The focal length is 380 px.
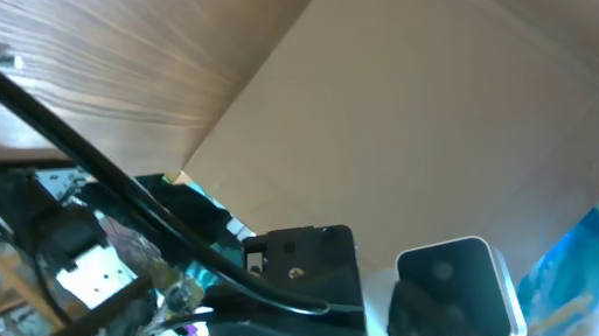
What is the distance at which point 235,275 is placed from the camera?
0.117 m

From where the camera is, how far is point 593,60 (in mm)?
806

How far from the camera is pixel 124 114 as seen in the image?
61.4 cm

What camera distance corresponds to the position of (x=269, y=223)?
3.159 feet

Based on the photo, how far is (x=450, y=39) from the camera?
0.860m

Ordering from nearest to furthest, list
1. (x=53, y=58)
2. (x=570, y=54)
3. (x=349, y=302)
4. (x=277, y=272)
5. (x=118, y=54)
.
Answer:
(x=349, y=302)
(x=277, y=272)
(x=53, y=58)
(x=118, y=54)
(x=570, y=54)

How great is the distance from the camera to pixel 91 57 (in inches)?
18.42

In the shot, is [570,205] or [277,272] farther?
[570,205]

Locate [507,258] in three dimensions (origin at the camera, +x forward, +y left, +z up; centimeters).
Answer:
(85.6, -45.6, -19.9)

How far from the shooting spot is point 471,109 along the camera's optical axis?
857 millimetres

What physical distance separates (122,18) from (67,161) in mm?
251

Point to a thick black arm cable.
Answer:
[33,116]

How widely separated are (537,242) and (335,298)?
0.860 metres

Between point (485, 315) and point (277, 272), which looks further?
point (277, 272)

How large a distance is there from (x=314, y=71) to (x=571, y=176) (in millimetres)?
602

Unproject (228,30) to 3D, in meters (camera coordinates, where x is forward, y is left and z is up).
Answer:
(0.696, 0.134, 0.256)

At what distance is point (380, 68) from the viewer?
891 millimetres

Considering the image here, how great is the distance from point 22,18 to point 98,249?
0.270 m
